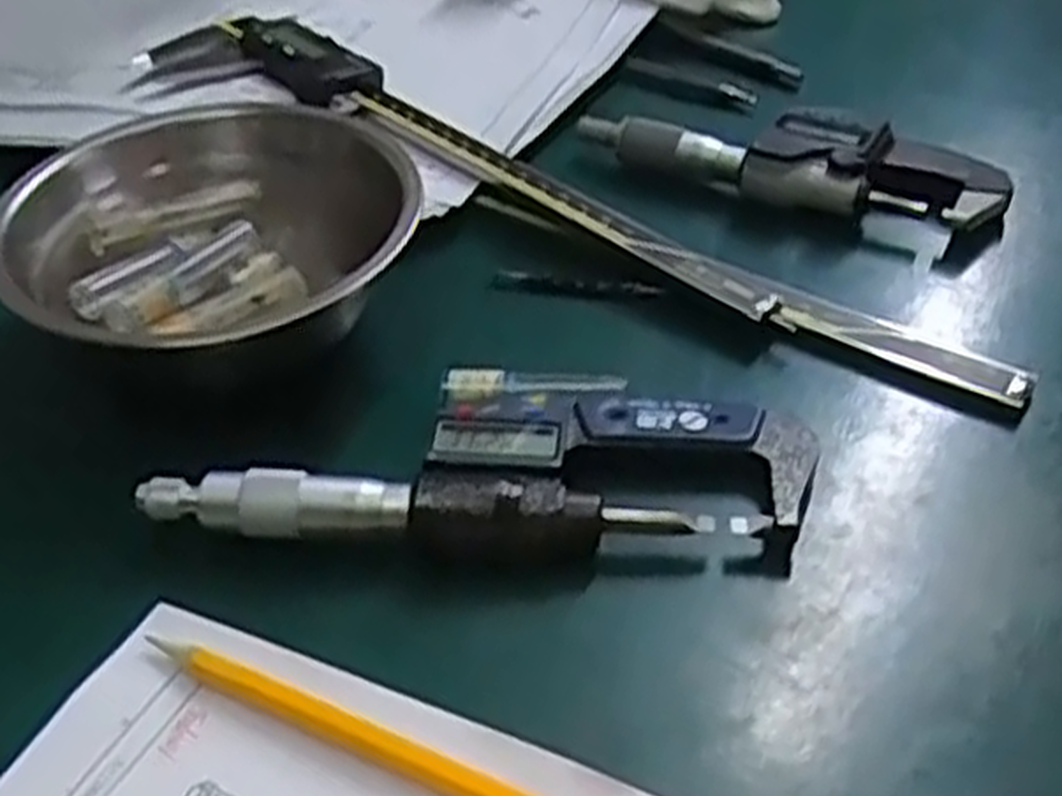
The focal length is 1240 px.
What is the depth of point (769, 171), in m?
0.461
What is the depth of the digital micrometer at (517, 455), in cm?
35.0
